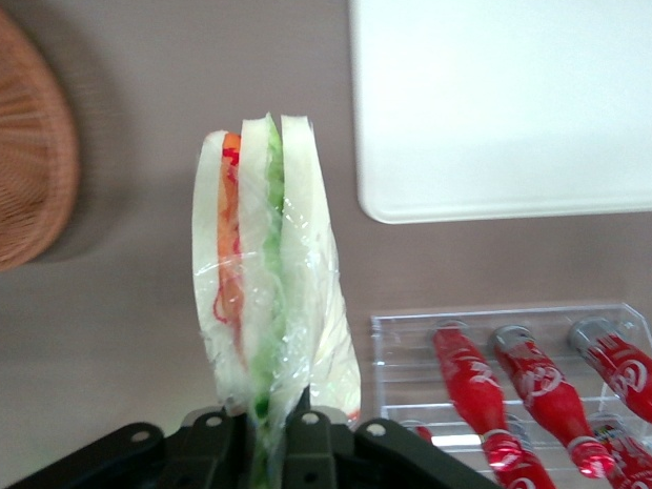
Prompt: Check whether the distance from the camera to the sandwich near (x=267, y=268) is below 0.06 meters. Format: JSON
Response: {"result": false}

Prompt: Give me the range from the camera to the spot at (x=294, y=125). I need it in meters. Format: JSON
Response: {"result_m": 0.139}

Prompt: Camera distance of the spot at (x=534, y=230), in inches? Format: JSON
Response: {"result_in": 18.0}

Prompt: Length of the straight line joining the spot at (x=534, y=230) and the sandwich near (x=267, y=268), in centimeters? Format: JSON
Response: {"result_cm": 42.1}

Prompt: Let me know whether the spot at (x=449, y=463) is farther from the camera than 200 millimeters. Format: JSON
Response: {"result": false}

